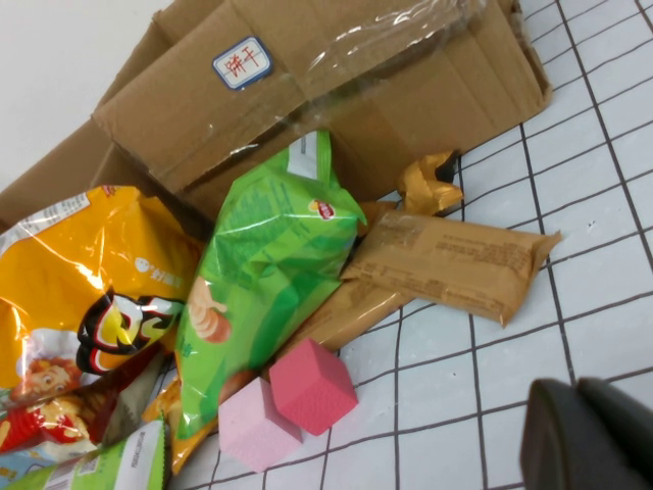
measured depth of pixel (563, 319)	29.8 cm
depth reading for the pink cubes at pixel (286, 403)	33.0 cm
